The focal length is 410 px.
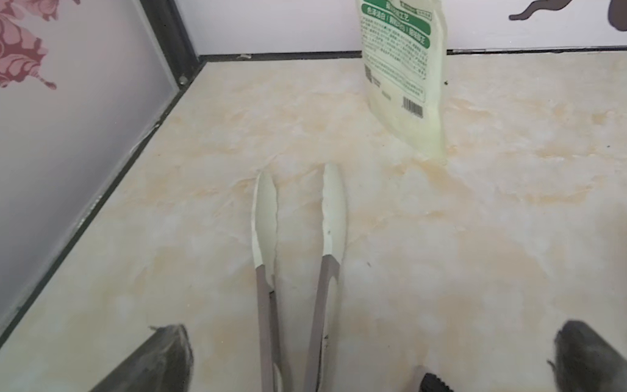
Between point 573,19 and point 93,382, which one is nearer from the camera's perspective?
point 93,382

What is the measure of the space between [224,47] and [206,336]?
1.319 ft

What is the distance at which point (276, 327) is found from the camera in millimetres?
297

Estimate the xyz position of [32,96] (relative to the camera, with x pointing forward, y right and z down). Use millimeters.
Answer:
(420, -266, -93)

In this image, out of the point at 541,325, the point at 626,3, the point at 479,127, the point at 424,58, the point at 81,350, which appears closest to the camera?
the point at 541,325

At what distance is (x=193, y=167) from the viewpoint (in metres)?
0.435

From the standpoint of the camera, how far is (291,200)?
0.380 metres

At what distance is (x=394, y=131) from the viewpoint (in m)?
0.398

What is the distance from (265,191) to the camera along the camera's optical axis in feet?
1.171

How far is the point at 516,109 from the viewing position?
1.297ft

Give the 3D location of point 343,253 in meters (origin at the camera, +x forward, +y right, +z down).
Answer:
(0.334, 0.026, 0.039)

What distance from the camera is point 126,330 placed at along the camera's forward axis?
1.102 feet

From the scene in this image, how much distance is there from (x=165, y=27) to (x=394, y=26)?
35.4cm

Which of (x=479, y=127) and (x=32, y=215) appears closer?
(x=479, y=127)

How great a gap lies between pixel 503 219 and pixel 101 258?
335 mm

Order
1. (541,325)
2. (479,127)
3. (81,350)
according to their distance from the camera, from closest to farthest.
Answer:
(541,325)
(81,350)
(479,127)

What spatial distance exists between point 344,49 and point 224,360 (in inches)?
15.45

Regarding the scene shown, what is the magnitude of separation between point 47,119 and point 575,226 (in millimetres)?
493

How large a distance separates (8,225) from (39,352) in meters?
0.132

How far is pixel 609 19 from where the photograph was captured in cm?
43.6

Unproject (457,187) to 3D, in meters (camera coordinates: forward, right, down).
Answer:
(0.351, 0.128, -0.008)

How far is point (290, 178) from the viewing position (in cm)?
39.7

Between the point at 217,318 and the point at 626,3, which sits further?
the point at 626,3
